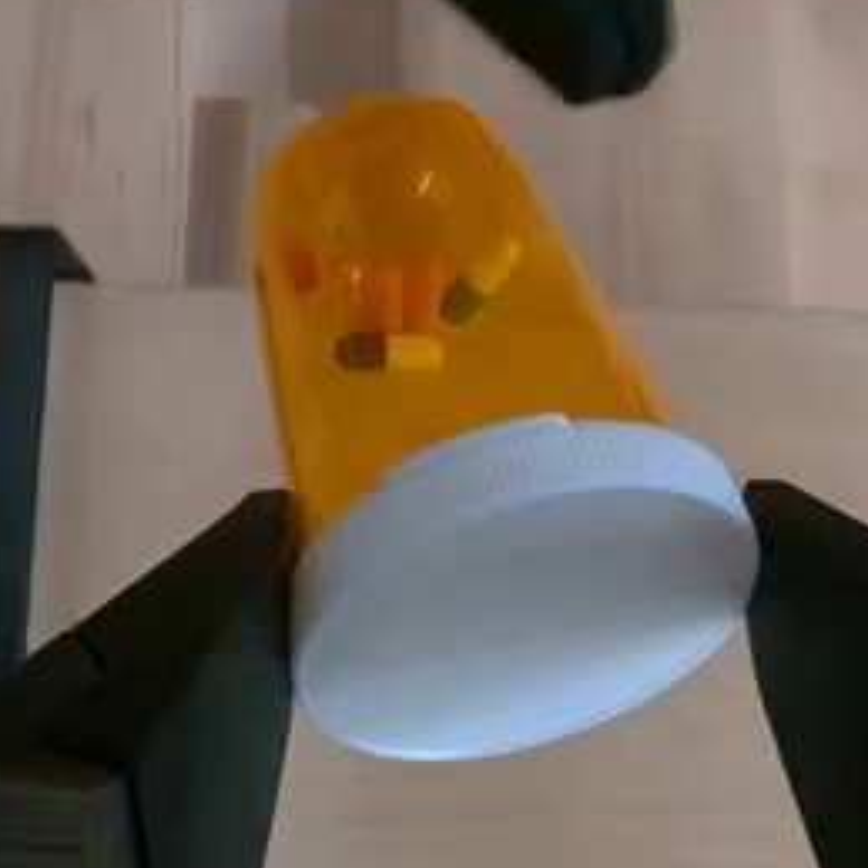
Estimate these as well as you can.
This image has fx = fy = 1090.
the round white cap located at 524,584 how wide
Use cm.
Around 4.1 cm across.
